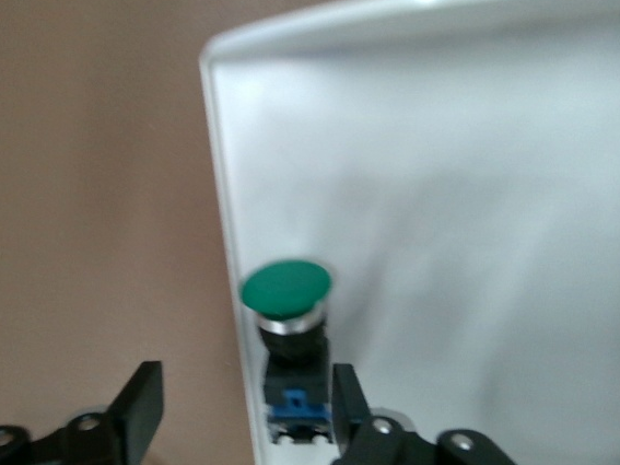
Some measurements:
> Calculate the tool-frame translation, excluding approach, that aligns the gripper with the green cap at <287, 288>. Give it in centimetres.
1.6cm right / 2.4cm up
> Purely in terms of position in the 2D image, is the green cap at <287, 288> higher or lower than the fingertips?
higher
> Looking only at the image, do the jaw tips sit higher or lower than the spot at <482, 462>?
higher
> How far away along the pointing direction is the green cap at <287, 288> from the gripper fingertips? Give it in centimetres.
5.7cm
